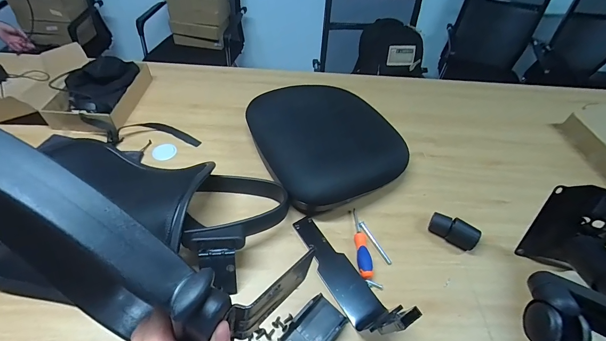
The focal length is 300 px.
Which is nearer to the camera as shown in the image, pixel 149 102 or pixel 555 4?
pixel 149 102

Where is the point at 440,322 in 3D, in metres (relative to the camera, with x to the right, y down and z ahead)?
(0.290, 0.319, 0.638)

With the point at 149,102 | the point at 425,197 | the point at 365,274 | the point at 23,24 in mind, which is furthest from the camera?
the point at 23,24

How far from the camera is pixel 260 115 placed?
924 mm

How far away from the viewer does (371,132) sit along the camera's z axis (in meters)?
0.890

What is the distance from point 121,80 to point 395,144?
0.951 m

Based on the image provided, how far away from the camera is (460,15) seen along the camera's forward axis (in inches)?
80.61

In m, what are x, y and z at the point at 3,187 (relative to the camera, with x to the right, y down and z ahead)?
(-0.201, 0.011, 0.204)

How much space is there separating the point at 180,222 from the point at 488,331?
0.671 meters

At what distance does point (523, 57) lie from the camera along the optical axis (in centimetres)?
207.2

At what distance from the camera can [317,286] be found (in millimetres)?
669

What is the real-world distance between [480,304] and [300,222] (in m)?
0.439

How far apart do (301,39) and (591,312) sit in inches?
79.75

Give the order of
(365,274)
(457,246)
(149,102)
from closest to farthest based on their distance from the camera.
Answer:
(365,274) < (457,246) < (149,102)

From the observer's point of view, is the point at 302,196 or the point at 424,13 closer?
the point at 302,196

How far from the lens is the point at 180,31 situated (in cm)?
195.1

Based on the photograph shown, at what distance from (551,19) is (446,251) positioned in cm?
218.3

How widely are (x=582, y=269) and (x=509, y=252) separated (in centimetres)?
15.2

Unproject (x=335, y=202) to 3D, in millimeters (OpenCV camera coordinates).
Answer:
(87, 86, 811)

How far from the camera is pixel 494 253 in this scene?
2.472ft

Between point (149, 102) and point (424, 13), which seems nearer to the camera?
point (149, 102)

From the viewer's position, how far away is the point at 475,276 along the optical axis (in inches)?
27.73

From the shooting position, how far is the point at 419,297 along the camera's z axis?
664 mm
